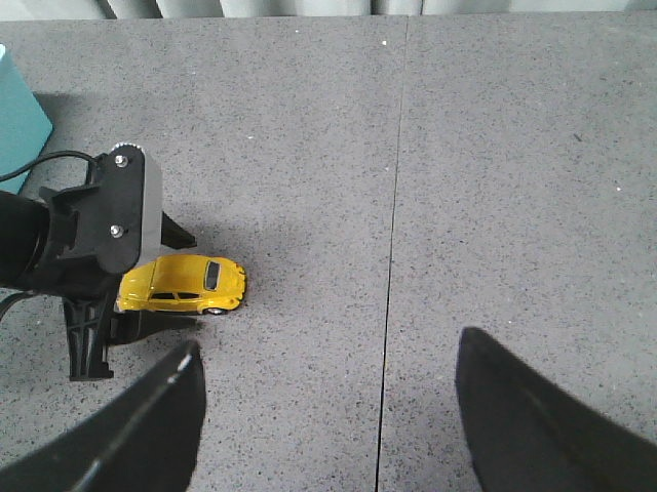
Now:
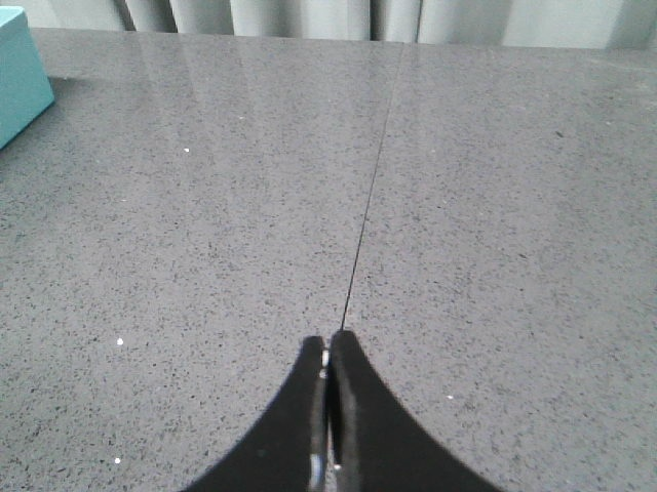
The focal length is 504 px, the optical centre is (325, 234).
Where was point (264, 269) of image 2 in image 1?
[301, 328]
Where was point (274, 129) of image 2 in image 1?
[286, 151]
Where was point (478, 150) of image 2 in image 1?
[496, 164]
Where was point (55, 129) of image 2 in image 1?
[64, 167]
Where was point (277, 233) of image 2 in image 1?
[308, 284]
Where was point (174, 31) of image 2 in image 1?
[157, 16]
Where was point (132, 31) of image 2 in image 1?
[113, 19]
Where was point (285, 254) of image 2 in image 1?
[319, 310]
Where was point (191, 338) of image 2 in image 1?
[247, 412]
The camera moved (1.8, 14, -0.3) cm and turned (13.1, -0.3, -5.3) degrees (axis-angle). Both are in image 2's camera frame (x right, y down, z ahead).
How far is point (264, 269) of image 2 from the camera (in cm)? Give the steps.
Same point in image 1: (301, 328)
Lens distortion: small
Without the rotation = (301, 328) rotated by (-13.1, 0.3, 5.3) degrees = (287, 452)
Shift in y = 452 - 269 = 183 px
Pixels from centre = 452 - 234 = 218 px
Depth = (focal length · move down - pixels from centre · move ahead) / shift = (504 · 14 - 218 · (-0.3)) / 183 = (7056 - (-65.4)) / 183 = 7121.4 / 183 = 38.9 cm
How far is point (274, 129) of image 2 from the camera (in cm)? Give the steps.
Same point in image 1: (286, 151)
Lens distortion: small
Without the rotation = (286, 151) rotated by (-13.1, 0.3, 5.3) degrees = (292, 264)
Shift in y = 264 - 129 = 135 px
Pixels from centre = 264 - 234 = 30 px
Depth = (focal length · move down - pixels from centre · move ahead) / shift = (504 · 14 - 30 · (-0.3)) / 135 = (7056 - (-9)) / 135 = 7065 / 135 = 52.3 cm
